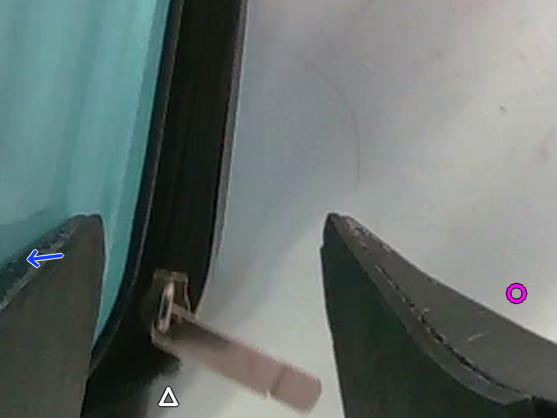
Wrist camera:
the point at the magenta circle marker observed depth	31.3cm
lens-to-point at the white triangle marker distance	31.2cm
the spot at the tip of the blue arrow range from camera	11.3cm
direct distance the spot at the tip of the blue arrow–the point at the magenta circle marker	24.1cm
